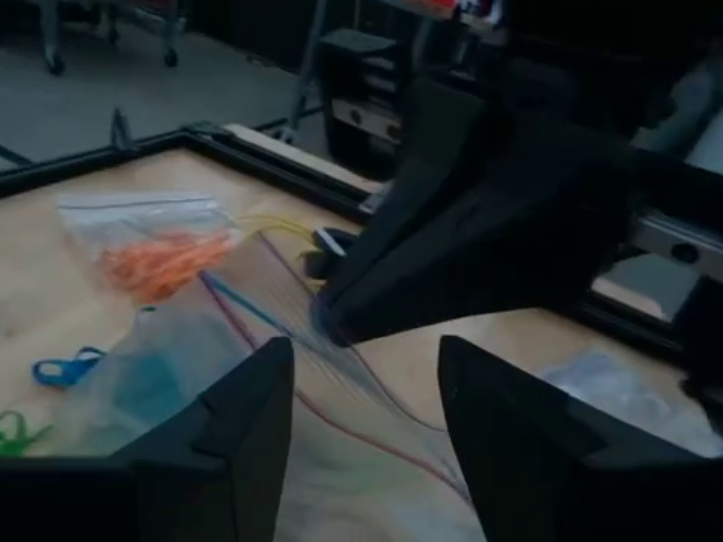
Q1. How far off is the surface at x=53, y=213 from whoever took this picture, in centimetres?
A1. 45.9 centimetres

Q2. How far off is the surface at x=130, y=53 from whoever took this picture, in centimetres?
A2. 373.1 centimetres

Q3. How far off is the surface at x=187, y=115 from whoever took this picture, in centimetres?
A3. 301.1 centimetres

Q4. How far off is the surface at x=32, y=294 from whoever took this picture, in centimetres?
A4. 36.1 centimetres

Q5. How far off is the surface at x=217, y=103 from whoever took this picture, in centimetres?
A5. 339.2 centimetres

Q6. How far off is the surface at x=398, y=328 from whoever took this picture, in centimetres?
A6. 13.1 centimetres

